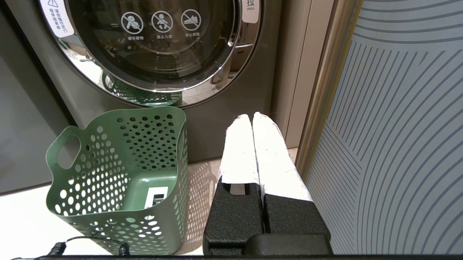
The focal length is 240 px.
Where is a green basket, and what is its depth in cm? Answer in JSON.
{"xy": [129, 164], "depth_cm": 84.5}
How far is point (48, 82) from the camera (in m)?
0.69
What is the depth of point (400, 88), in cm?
28.8
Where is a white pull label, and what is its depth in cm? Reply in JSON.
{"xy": [55, 12], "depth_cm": 53.0}
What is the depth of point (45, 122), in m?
0.73
